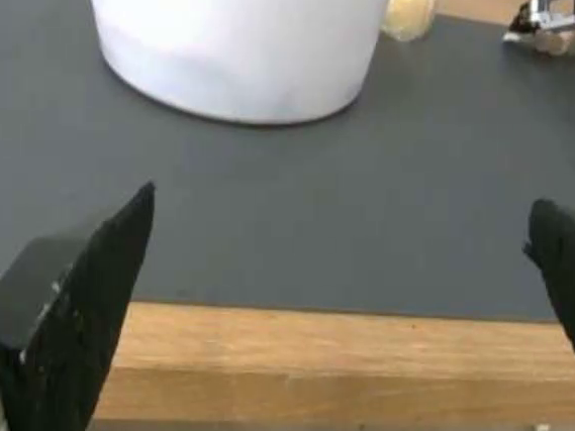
(1) I'm checking: the surface at (x=125, y=24) further than 10 centimeters from the camera? Reply YES or NO.
Solution: YES
(2) I'm checking: the surface at (x=165, y=302) further than 30 centimeters from the camera? Reply YES or NO.
Solution: NO
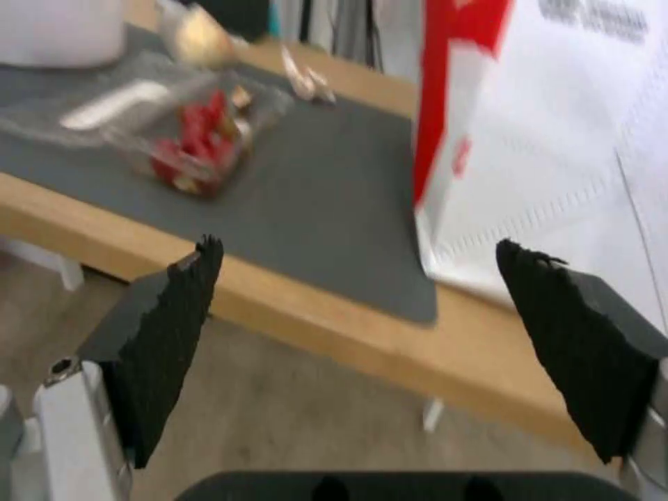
(3) I'm checking: the surface at (x=610, y=92) further than 30 centimeters from the camera? Reply YES or NO.
Solution: NO
(4) I'm checking: the surface at (x=320, y=313) further than 60 centimeters from the camera? Reply YES or NO.
Solution: NO
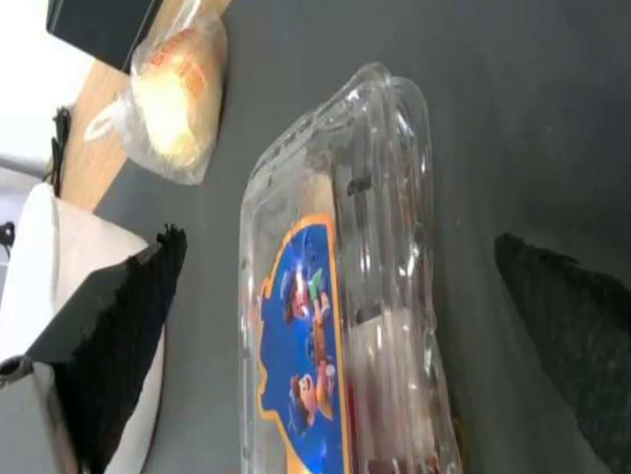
(5) I'm checking: the surface at (x=514, y=396) further than 6.1 centimeters from the camera? Reply YES or NO.
Solution: YES
(6) I'm checking: the surface at (x=2, y=408) further than 2.7 centimeters from the camera? Reply YES or NO.
Solution: YES
